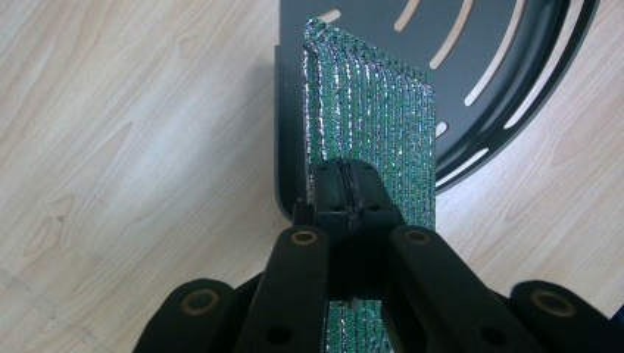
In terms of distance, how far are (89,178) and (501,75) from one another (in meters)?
0.331

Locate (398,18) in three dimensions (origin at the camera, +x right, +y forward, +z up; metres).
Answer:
(0.066, 0.246, 0.123)

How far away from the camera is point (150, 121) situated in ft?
0.802

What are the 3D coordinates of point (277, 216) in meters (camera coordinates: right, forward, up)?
(-0.027, 0.252, -0.032)

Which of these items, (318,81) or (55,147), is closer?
(318,81)

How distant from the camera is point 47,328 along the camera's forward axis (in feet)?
0.822

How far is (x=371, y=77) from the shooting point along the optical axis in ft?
0.513

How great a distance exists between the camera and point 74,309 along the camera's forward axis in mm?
251

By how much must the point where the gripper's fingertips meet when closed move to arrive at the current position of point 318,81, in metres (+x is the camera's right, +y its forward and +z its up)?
(-0.007, 0.014, 0.039)

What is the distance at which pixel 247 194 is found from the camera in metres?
0.250

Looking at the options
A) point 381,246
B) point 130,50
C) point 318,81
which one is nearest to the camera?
point 381,246

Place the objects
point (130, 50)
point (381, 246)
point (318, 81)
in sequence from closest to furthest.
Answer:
point (381, 246)
point (318, 81)
point (130, 50)

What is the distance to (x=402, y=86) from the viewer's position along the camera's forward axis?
6.83 inches

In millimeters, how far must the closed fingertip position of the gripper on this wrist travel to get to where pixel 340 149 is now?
24

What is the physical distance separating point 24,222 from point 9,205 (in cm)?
1.7

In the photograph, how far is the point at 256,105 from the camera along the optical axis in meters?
0.247

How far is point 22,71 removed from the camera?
0.783 feet

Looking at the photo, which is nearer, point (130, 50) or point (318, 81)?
point (318, 81)

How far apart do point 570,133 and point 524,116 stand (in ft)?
0.229

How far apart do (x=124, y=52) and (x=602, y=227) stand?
40.7 cm

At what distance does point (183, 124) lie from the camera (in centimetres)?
24.5

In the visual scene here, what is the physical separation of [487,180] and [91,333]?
1.114 feet

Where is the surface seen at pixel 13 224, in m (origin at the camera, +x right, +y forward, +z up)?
(-0.230, 0.244, -0.037)

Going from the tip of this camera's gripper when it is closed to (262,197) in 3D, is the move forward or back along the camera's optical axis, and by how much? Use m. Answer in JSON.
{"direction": "forward", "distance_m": 0.139}

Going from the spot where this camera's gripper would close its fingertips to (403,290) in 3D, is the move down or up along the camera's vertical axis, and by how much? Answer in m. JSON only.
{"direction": "down", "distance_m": 0.022}

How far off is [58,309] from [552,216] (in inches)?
15.92
